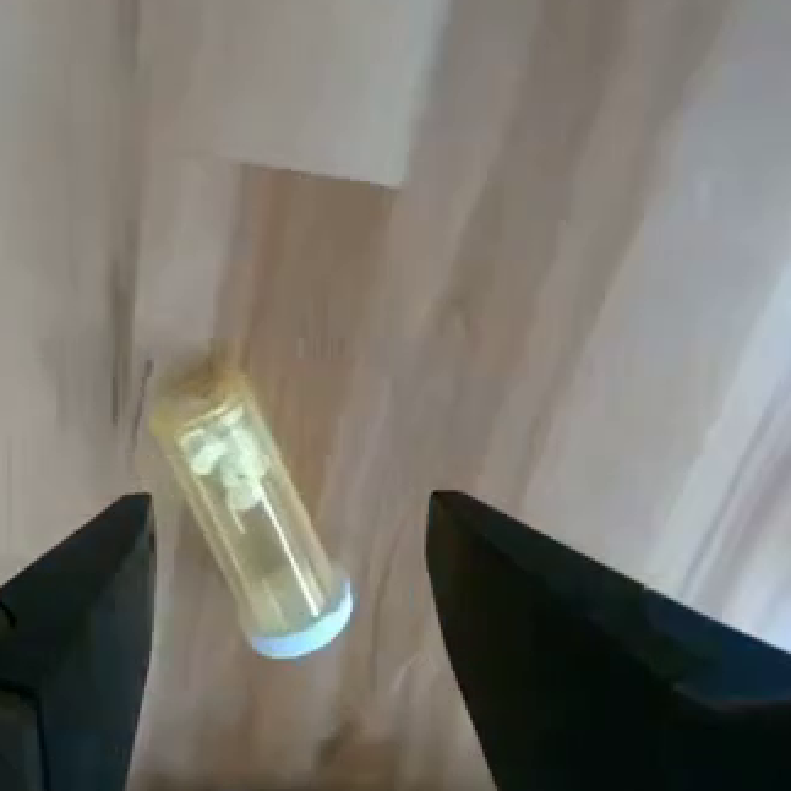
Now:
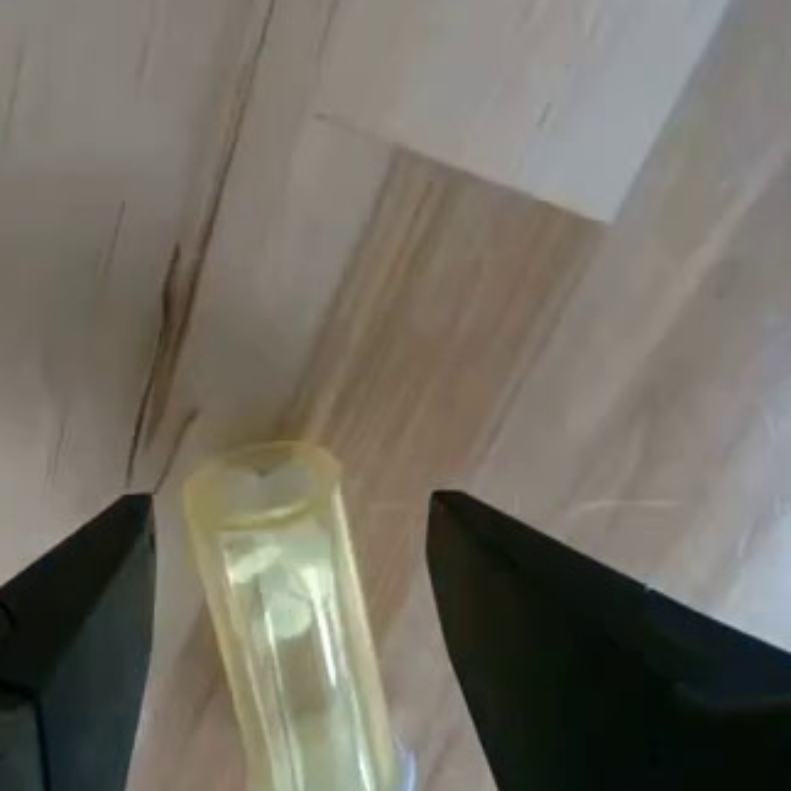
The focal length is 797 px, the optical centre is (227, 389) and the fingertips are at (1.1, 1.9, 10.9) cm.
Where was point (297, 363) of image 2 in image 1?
[211, 320]
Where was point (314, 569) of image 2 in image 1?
[251, 456]
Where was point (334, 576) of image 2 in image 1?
[266, 459]
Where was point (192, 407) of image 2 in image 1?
[147, 361]
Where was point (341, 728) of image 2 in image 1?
[296, 572]
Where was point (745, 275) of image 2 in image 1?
[502, 203]
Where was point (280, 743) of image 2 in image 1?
[258, 591]
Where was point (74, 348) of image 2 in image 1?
[61, 340]
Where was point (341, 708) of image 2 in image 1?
[293, 560]
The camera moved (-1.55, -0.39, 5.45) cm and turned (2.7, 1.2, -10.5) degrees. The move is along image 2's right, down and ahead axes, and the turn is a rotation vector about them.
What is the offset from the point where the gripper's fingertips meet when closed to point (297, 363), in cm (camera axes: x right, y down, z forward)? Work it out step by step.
Same point in image 1: (211, 320)
Lens distortion: small
Corrected for the turn = (211, 320) rotated by (-2.7, -1.2, 10.5) degrees = (204, 354)
Disparity in x = 204 - 297 = -93 px
Pixels from centre = 204 - 227 = -23 px
Depth = (focal length * move right - pixels from centre * move ahead) / disparity = (797 * (-1.55) - (-23) * 5.45) / (-93) = (-1235.35 - (-125.35)) / (-93) = -1110 / (-93) = 11.9 cm
Right of the camera = (x - centre x) * depth / focal length = (297 - 227) * 11.9 / 797 = 1.0 cm
Down from the camera = (y - centre y) * depth / focal length = (363 - 389) * 11.9 / 797 = -0.4 cm
From the fingertips = (right, down, depth) - fingertips = (1.0, -0.4, 11.9) - (1.1, 1.9, 10.9) = (-0.1, -2.3, 1.0) cm
Would the fingertips close on that exact spot? no
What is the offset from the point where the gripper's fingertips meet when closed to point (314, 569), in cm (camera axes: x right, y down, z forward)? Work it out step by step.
Same point in image 1: (251, 456)
Lens distortion: small
Corrected for the turn = (251, 456) rotated by (-2.7, -1.2, 10.5) degrees = (218, 496)
Disparity in x = 218 - 314 = -96 px
Pixels from centre = 218 - 227 = -9 px
Depth = (focal length * move right - pixels from centre * move ahead) / disparity = (797 * (-1.55) - (-9) * 5.45) / (-96) = (-1235.35 - (-49.05)) / (-96) = -1186.3 / (-96) = 12.4 cm
Right of the camera = (x - centre x) * depth / focal length = (314 - 227) * 12.4 / 797 = 1.4 cm
Down from the camera = (y - centre y) * depth / focal length = (569 - 389) * 12.4 / 797 = 2.8 cm
From the fingertips = (right, down, depth) - fingertips = (1.4, 2.8, 12.4) - (1.1, 1.9, 10.9) = (0.3, 0.9, 1.5) cm
Would the fingertips close on that exact spot? maybe
